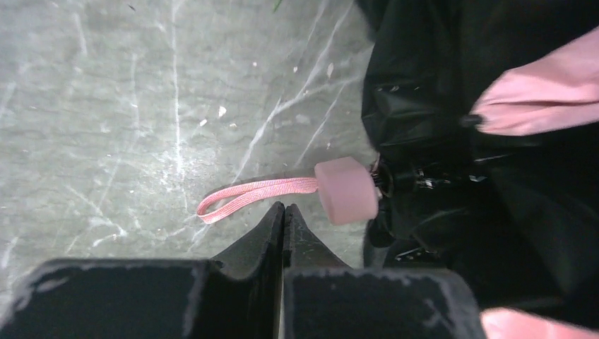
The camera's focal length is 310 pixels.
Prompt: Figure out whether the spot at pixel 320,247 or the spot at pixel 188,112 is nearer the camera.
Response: the spot at pixel 320,247

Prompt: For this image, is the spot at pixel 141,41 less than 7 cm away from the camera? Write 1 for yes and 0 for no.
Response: 0

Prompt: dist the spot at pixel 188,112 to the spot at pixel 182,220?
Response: roughly 7.2 cm

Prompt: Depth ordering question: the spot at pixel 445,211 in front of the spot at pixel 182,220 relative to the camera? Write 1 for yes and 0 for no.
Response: 1

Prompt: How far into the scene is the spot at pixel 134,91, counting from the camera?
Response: roughly 17.1 cm

